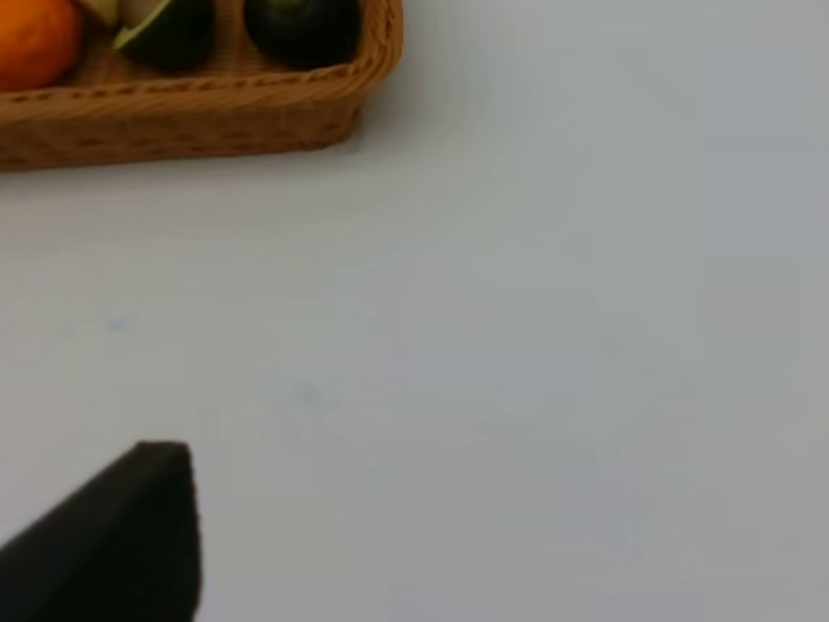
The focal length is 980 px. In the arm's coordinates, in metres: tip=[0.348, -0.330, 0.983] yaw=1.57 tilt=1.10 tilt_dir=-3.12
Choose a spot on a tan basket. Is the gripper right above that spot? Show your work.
Tan basket: at (217, 118)
Where the gripper would land: below the picture
Offset right in the picture ~ -0.152 m
Offset up in the picture ~ 0.320 m
Picture right, in the arm's axes = (cos(yaw), sin(yaw)) = (cos(1.57), sin(1.57)) = (0.001, 1.000)
Picture up, in the arm's axes = (-sin(yaw), cos(yaw)) = (-1.000, 0.001)
Move = offset right * picture right + offset up * picture up = -0.152 * (0.001, 1.000) + 0.320 * (-1.000, 0.001) = (-0.320, -0.152) m
New position = tip + move = (0.348, -0.330) + (-0.320, -0.152) = (0.028, -0.482) m
Distance to move = sqrt((-0.320)**2 + (-0.152)**2) = 0.354 m
Lined up (within 0.02 m)? 0.354 >= 0.02, so no
